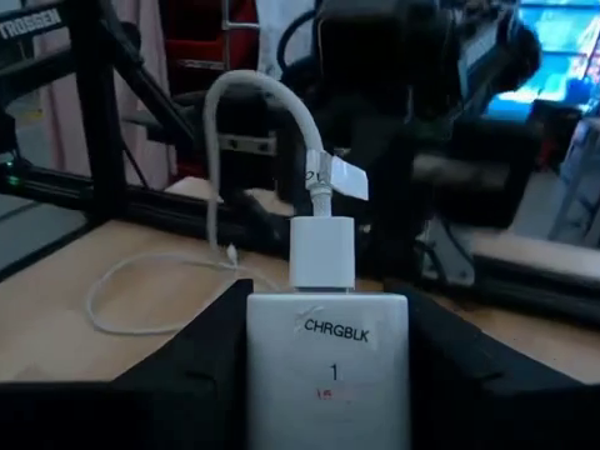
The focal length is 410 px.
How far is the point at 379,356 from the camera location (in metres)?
0.077

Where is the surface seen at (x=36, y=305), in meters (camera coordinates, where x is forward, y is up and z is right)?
(0.350, -0.073, -0.237)

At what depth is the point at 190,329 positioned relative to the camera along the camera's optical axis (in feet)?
0.242

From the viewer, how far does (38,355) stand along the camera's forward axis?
0.978ft

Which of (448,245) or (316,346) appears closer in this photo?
(316,346)

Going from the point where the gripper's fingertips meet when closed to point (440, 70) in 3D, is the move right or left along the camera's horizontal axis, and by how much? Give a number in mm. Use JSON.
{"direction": "right", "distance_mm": 69}

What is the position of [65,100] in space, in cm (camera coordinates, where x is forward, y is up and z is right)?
(223.8, 71.4, -134.4)

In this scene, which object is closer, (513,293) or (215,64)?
(513,293)

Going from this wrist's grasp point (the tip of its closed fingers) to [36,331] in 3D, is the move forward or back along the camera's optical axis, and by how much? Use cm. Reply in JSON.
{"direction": "forward", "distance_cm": 21.2}

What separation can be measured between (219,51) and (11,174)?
157.4 cm

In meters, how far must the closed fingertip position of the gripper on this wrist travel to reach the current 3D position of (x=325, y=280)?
0.025

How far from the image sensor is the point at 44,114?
91.46 inches

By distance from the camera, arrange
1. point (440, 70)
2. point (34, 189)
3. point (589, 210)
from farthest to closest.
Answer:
point (589, 210)
point (34, 189)
point (440, 70)

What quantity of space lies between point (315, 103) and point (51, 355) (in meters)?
0.272

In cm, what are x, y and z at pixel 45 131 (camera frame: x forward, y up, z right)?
(237.4, 56.9, -155.3)

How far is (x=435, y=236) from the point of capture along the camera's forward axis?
1.337ft

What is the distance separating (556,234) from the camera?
2756mm

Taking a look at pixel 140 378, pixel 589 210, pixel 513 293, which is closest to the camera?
pixel 140 378

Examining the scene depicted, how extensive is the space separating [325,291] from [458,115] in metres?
0.181

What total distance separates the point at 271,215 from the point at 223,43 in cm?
175.5

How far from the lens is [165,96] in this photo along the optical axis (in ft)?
1.414

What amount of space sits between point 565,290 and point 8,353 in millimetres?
491

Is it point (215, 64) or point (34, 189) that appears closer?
point (34, 189)

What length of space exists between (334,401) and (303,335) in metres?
0.013

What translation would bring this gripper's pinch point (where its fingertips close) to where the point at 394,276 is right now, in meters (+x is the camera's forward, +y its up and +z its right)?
(0.299, -0.033, 0.089)

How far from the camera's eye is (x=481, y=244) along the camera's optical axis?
0.475m

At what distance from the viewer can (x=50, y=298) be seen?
1.180 ft
